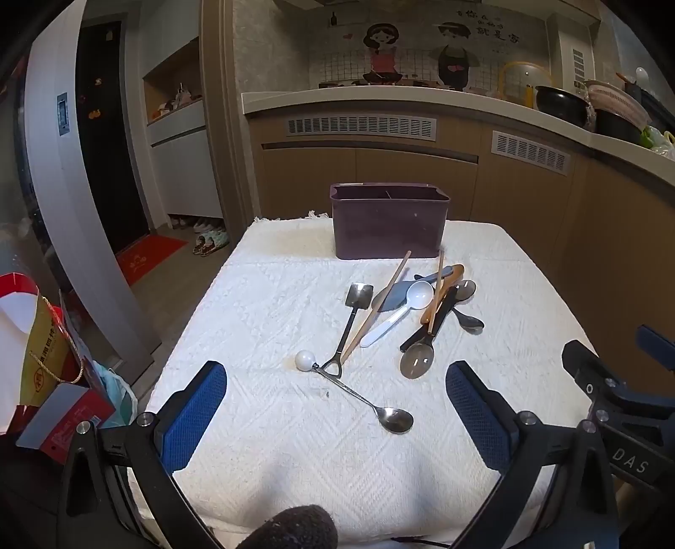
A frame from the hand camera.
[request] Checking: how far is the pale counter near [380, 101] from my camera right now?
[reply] Depth: 71.4 centimetres.
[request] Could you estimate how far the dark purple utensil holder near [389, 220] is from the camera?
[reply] 38.1 centimetres from the camera.
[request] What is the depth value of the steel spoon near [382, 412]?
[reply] About 22.0 centimetres from the camera.
